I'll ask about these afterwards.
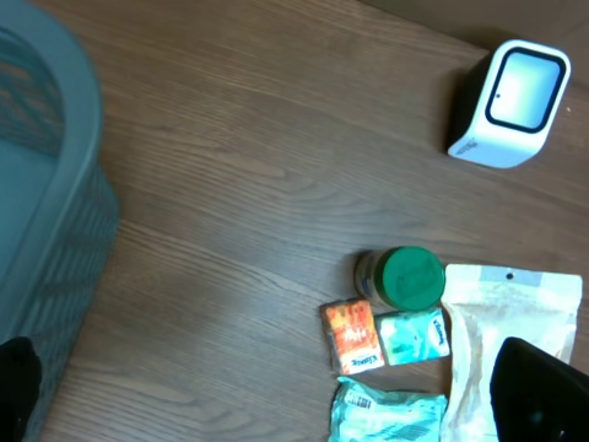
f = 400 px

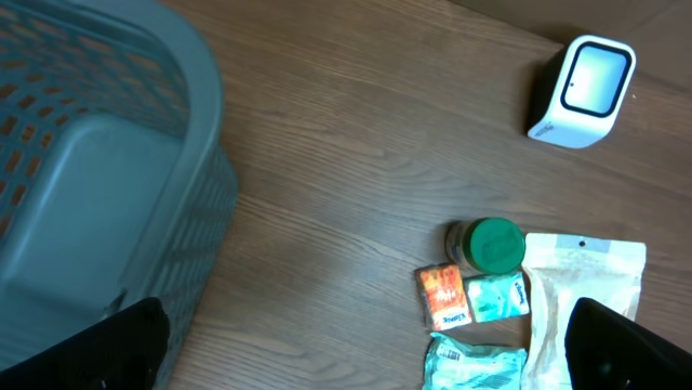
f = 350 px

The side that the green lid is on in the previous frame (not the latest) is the right.
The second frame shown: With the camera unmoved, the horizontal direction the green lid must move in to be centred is left.
